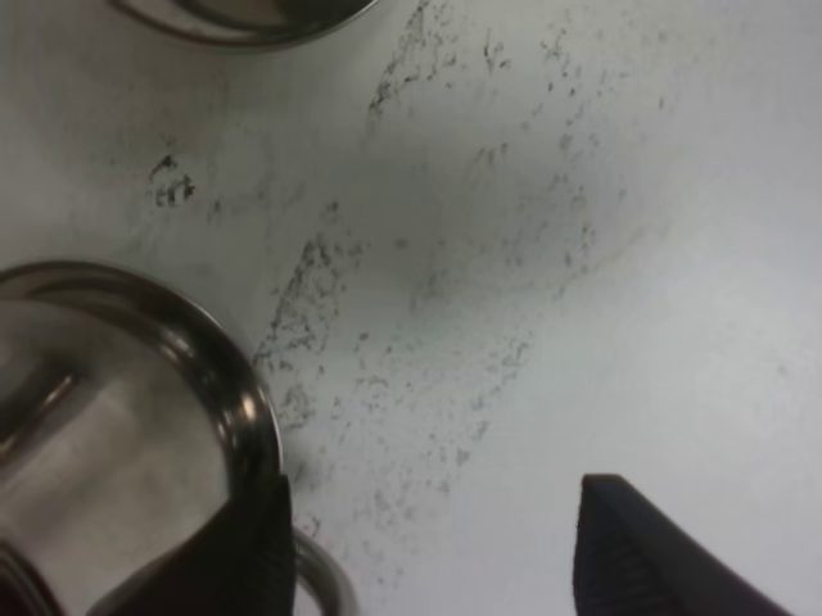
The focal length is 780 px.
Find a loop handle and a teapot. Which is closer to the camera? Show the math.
Loop handle: at (328, 584), depth ≈ 20.5 cm
Teapot: at (117, 438), depth ≈ 15.1 cm
Comparison: 15.1 < 20.5
Closer: teapot
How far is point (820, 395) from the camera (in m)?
0.179
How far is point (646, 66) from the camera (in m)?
0.164
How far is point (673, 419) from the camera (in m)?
0.184
